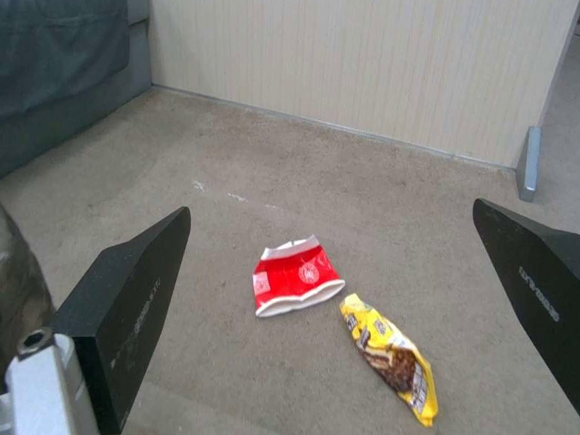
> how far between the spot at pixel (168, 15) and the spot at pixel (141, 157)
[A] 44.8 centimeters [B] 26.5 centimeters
A
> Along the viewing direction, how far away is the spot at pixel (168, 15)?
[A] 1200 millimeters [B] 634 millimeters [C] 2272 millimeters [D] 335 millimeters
A
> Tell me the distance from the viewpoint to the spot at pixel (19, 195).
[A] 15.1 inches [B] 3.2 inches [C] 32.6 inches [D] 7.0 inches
C
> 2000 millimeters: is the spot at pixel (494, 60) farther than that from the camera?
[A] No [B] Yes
A
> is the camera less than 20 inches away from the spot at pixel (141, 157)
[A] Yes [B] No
B
